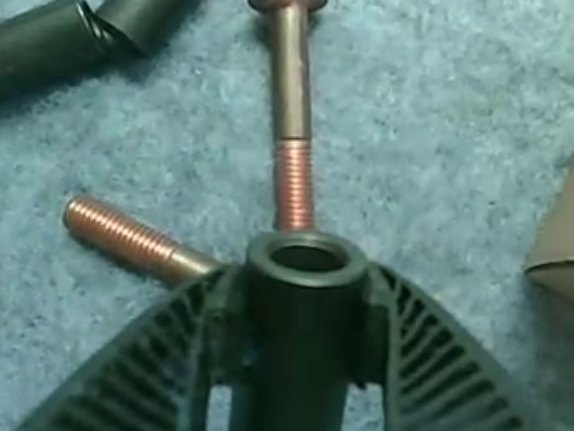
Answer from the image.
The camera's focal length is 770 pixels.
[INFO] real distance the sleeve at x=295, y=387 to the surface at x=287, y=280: 1.8 cm
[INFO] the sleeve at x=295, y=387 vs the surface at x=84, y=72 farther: the surface at x=84, y=72
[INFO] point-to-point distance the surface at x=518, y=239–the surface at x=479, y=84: 4.1 cm
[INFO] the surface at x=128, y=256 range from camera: 19.0 cm
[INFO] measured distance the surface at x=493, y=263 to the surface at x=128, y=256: 8.9 cm
